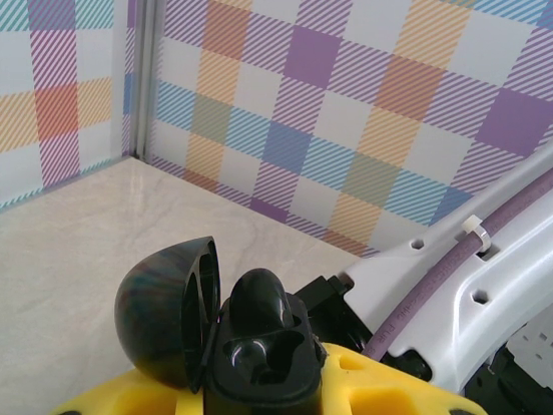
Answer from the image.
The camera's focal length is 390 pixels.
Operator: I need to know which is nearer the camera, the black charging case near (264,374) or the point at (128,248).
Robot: black charging case near (264,374)
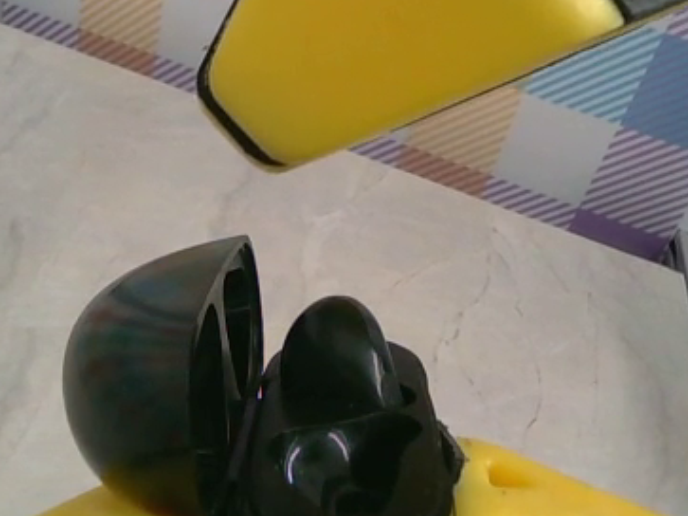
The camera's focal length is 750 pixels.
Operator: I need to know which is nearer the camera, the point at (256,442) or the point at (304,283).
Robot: point at (256,442)
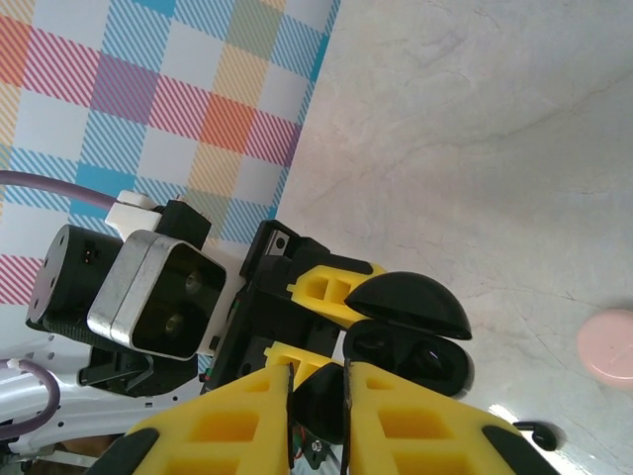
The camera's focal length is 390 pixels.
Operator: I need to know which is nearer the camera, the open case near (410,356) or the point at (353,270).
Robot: open case near (410,356)
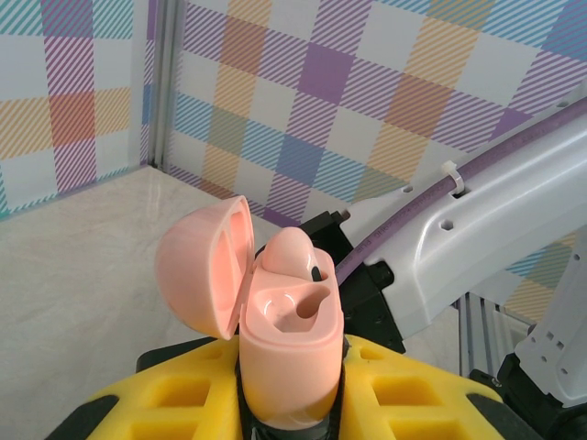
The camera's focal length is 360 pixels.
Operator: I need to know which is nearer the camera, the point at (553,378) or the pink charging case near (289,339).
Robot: pink charging case near (289,339)
